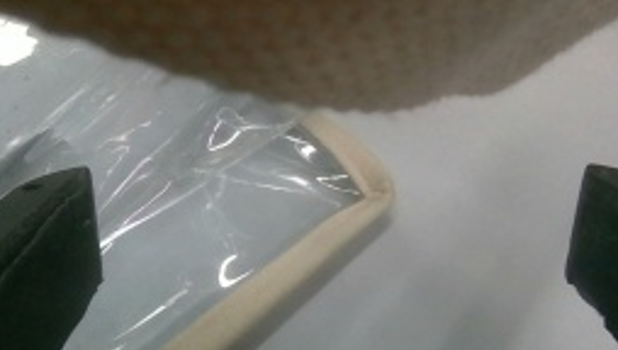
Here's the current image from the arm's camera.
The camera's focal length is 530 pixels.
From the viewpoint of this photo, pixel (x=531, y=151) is 21.5 cm away.
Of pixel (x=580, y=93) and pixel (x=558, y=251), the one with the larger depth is pixel (x=580, y=93).
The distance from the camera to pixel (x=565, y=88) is 24.7 cm.
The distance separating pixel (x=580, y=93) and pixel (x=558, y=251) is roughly 9.6 cm.
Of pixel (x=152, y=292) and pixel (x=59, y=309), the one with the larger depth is pixel (x=152, y=292).
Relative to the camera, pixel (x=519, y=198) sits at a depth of 19.7 cm.
